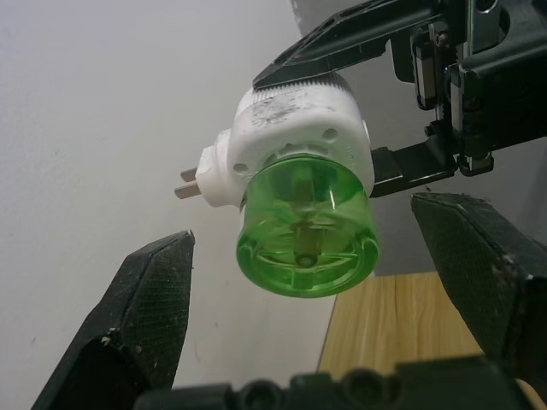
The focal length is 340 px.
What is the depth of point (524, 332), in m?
0.062
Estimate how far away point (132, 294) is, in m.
0.069
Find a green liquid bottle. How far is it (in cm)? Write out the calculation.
Position in the image: (308, 243)
Edge pixels: (307, 155), (307, 296)
Size in pixels = 296 − 155 = 141 px
Real size ≈ 4.5 cm
Depth = focal length × real size / size in pixels = 340 × 4.5 / 141 = 10.9 cm
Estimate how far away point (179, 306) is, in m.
0.087
